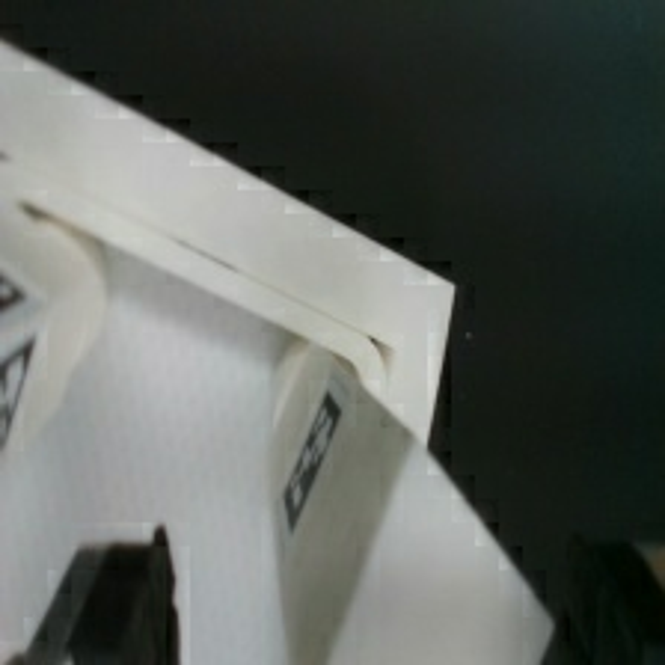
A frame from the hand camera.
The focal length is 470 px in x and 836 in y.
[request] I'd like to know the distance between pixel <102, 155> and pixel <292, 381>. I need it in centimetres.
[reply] 8.0 cm.
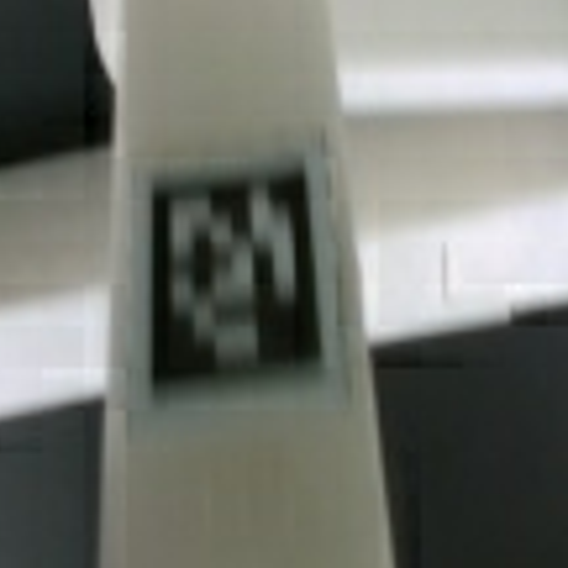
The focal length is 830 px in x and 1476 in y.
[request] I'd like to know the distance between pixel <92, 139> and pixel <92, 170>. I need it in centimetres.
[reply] 0.5 cm.
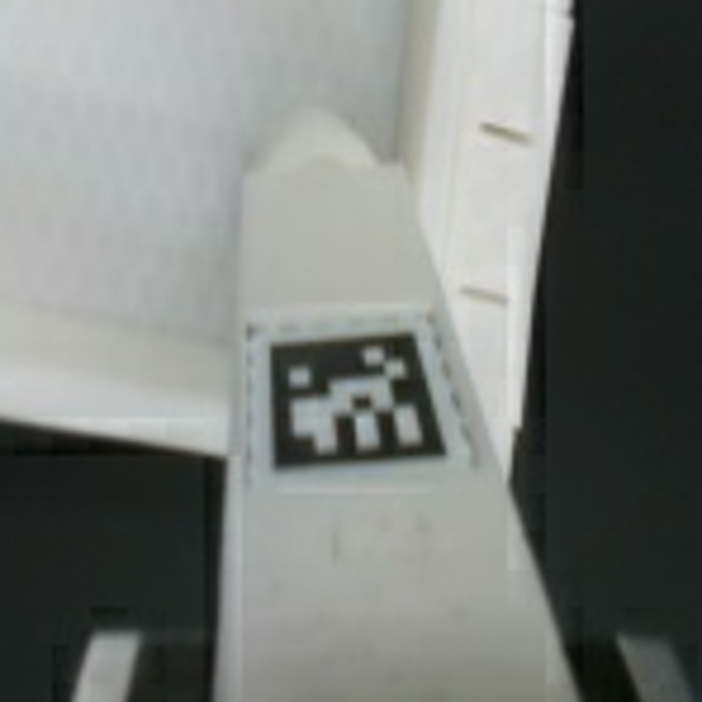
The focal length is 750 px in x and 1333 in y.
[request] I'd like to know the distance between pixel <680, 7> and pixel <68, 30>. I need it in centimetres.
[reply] 14.8 cm.
